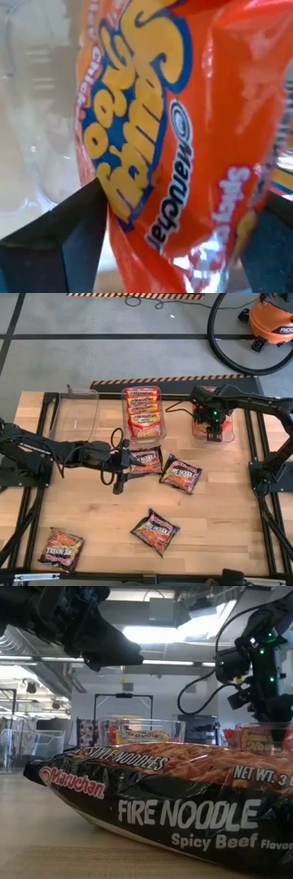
how much sideways and how much vertical for the gripper to target the orange Maruchan packet at pixel x=176, y=139
1 millimeter right, then 33 millimeters up
